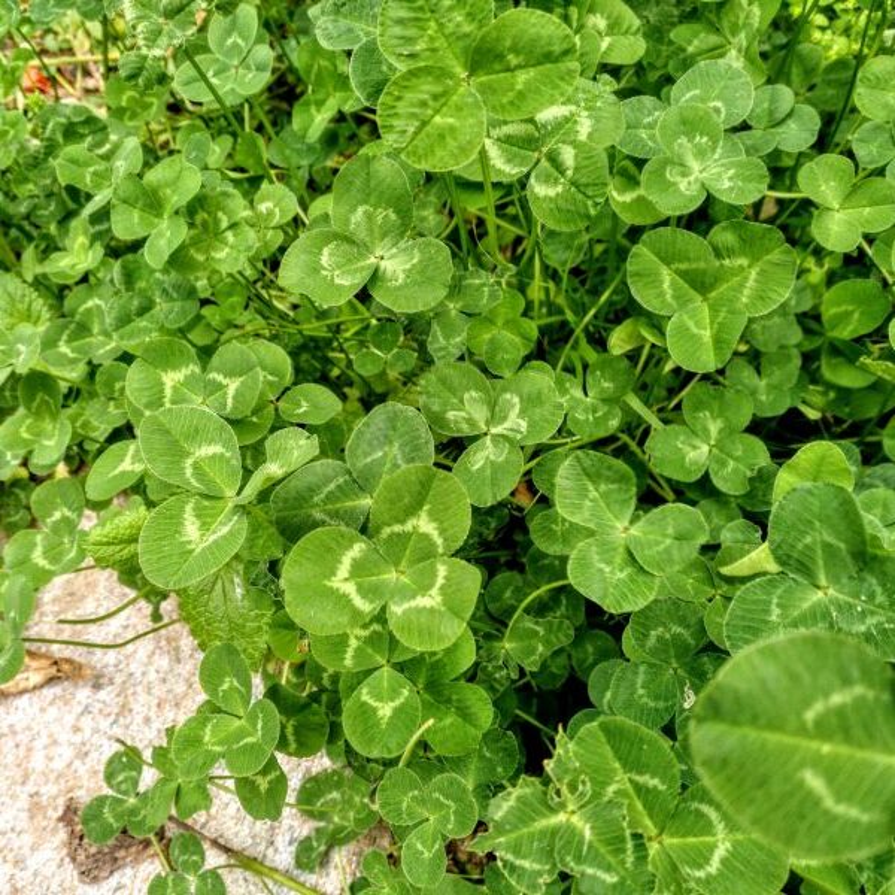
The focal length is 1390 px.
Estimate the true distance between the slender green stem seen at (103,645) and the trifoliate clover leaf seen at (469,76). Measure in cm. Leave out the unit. 15.7
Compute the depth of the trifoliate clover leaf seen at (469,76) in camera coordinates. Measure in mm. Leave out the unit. 256
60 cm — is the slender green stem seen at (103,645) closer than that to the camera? Yes.
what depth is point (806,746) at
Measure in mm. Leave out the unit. 189
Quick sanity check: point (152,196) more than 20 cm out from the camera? Yes.
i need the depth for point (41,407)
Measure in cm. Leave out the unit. 35.2
